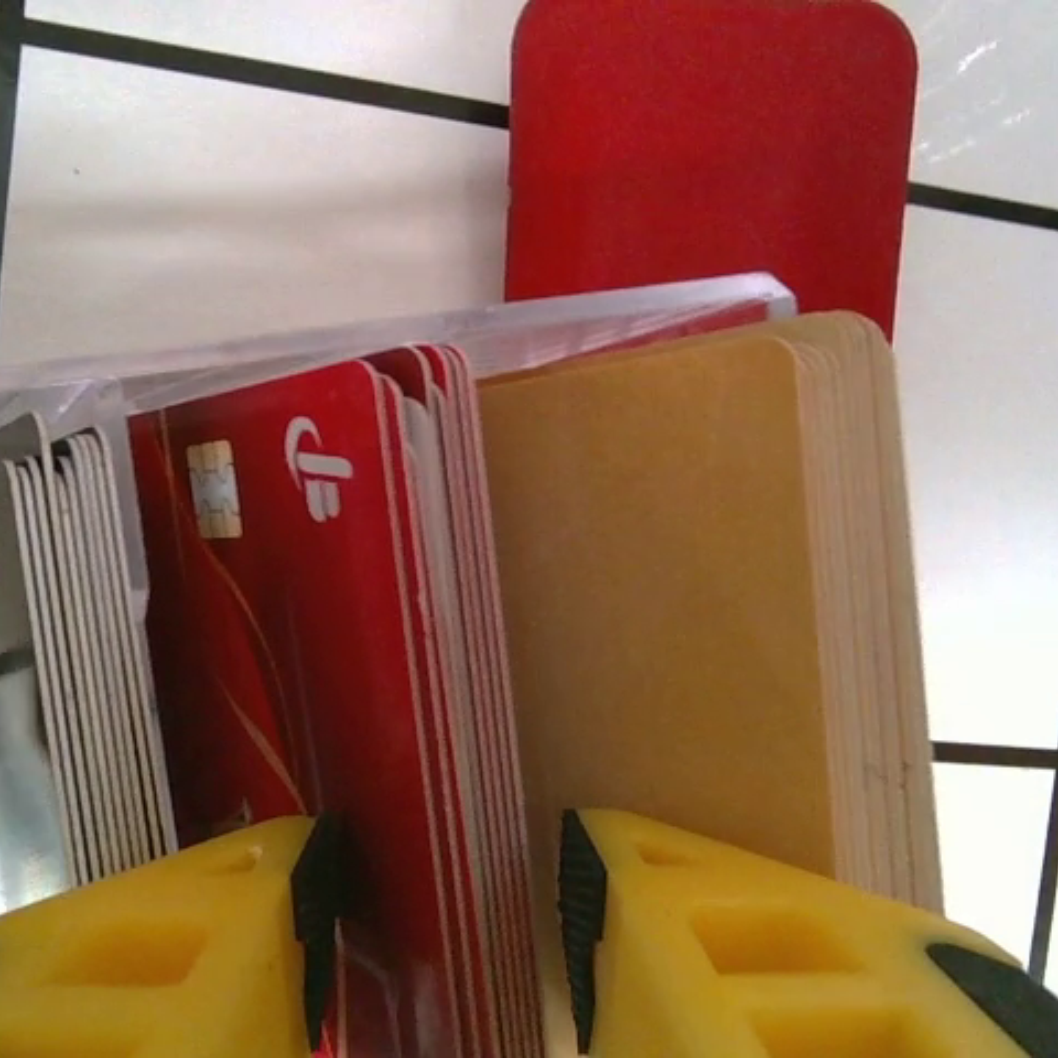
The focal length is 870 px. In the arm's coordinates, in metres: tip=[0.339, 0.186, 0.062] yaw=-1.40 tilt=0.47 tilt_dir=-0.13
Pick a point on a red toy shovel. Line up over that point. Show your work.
Red toy shovel: pixel (706, 157)
Where the gripper would land: (448, 859)
Offset right in the picture ≈ 0.047 m
Offset up in the picture ≈ 0.092 m
Picture right, in the arm's axes = (cos(yaw), sin(yaw)) = (cos(-1.40), sin(-1.40)) = (0.170, -0.985)
Picture up, in the arm's axes = (-sin(yaw), cos(yaw)) = (0.985, 0.170)
Move = offset right × picture right + offset up × picture up = 0.047 × (0.170, -0.985) + 0.092 × (0.985, 0.170) = (0.099, -0.031) m
Goal = tip + move = (0.339, 0.186) + (0.099, -0.031) = (0.438, 0.155) m
Length of the move = √(0.099² + (-0.031)²) = 0.104 m
Lined up before the move (within 0.02 m)? 0.104 ≥ 0.02, so no
